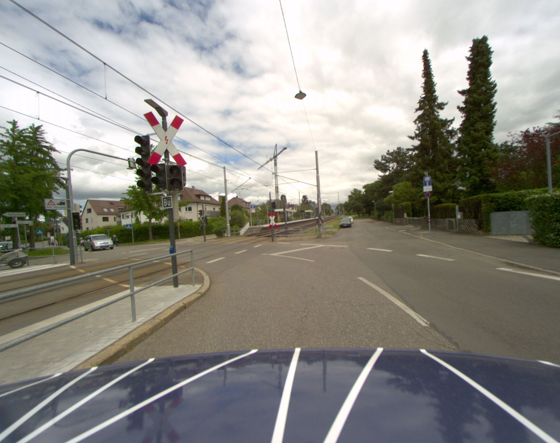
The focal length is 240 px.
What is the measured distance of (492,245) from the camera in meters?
10.0

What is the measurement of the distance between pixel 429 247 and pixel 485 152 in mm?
11472

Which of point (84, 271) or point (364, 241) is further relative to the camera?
point (364, 241)

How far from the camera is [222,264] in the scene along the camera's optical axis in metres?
10.8

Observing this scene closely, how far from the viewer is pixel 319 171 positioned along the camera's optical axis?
27485mm

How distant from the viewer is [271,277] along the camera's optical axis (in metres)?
7.54

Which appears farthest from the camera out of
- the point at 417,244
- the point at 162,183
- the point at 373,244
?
the point at 162,183

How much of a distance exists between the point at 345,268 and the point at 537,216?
7860 millimetres

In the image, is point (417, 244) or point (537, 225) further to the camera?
point (417, 244)

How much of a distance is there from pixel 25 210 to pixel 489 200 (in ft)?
110

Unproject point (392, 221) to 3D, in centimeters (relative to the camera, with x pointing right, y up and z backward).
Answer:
(1952, -4, -4066)

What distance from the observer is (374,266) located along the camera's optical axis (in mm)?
8099

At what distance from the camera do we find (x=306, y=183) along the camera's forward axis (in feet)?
91.3

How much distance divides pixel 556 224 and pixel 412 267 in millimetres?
5591

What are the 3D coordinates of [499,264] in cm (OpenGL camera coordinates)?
(699, -138, -717)

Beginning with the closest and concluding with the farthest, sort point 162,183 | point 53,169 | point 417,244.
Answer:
point 417,244 < point 53,169 < point 162,183

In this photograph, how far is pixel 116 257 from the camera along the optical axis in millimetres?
16864

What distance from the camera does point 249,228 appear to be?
3913cm

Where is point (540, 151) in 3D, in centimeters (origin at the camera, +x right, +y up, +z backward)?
(1581, 425, -1361)

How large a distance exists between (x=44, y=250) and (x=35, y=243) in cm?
320

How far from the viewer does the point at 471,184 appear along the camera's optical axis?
18.0m

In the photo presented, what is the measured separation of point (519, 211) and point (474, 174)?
7.42 metres

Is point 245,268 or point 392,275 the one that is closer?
point 392,275
